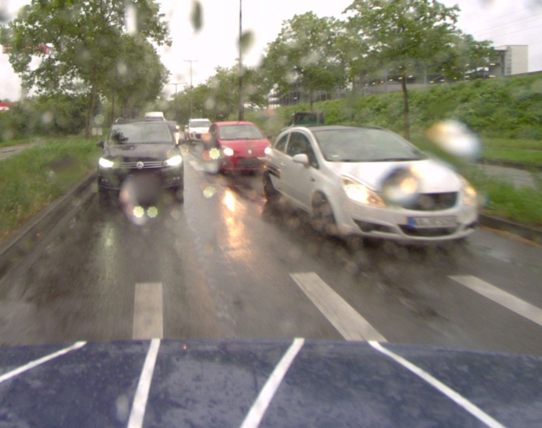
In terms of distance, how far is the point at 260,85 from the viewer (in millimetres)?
66256

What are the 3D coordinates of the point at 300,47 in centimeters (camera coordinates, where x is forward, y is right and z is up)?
(3662, 243, 1427)

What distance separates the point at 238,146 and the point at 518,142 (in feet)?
82.9

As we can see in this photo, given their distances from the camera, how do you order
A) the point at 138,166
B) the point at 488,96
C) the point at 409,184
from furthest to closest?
the point at 488,96 > the point at 138,166 > the point at 409,184

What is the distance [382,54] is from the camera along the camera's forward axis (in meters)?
27.4

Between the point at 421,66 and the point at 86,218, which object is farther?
the point at 421,66

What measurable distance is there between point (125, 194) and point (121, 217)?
2.33 ft

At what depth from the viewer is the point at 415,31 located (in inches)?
910

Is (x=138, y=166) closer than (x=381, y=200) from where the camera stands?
No

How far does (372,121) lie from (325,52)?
18485 millimetres

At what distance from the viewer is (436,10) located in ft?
79.5

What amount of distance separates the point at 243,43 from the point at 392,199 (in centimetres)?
2266

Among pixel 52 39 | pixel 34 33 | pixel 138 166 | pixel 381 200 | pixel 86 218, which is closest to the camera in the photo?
pixel 381 200

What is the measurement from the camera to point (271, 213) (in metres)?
7.87

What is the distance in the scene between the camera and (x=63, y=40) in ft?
62.1

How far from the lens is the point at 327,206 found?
217 inches

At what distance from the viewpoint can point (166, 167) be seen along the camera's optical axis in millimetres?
8424

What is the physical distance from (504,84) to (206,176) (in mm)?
41317

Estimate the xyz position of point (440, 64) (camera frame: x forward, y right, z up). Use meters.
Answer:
(27.03, 9.44, 8.81)

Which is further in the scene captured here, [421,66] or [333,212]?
[421,66]

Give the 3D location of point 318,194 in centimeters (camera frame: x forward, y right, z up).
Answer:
(582, 52, 27)

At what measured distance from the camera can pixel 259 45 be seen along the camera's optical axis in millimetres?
53939

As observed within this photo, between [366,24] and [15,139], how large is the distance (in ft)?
83.2
